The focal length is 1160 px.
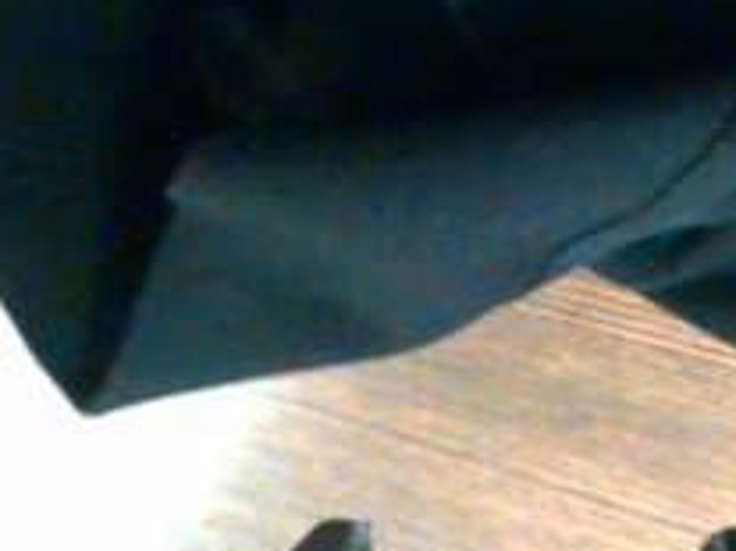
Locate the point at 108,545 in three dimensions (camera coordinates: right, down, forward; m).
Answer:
(-0.072, 0.076, 0.350)

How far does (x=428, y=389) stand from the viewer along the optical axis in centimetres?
28.4

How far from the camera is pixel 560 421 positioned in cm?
27.2

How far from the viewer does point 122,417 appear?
1.095 feet

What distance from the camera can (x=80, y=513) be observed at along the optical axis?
1.150 ft

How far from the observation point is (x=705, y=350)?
9.82 inches

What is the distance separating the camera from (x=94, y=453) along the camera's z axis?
1.115 ft

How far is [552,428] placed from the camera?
10.76 inches

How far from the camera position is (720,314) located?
8.16 inches

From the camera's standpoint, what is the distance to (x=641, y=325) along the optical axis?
0.834 ft
